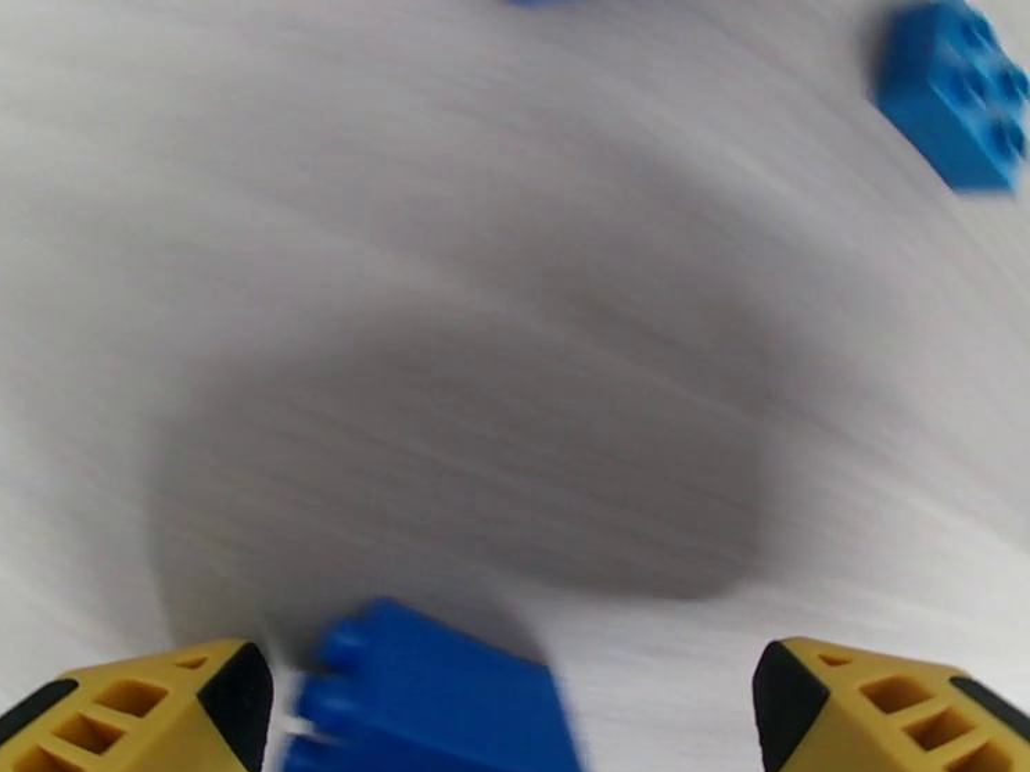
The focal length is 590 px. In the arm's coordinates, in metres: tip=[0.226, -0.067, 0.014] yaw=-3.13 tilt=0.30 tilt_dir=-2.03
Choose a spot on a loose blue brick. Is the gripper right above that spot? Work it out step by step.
Loose blue brick: at (435, 735)
Where the gripper would land: (505, 696)
Gap right in the picture ~ -0.013 m
Gap up in the picture ~ 0.010 m, ignoring height (the point only appears below the landing spot because of the viewpoint)
Picture right, in the arm's axes = (cos(yaw), sin(yaw)) = (cos(-3.13), sin(-3.13)) = (-1.000, -0.012)
Picture up, in the arm's axes = (-sin(yaw), cos(yaw)) = (0.012, -1.000)
Move = gap right * picture right + gap up * picture up = -0.013 * (-1.000, -0.012) + 0.010 * (0.012, -1.000) = (0.013, -0.010) m
Target = tip + move = (0.226, -0.067) + (0.013, -0.010) = (0.239, -0.077) m
Length of the move = sqrt(0.013**2 + (-0.010)**2) = 0.016 m
Lined up (within 0.02 m)? 0.016 < 0.02, so yes
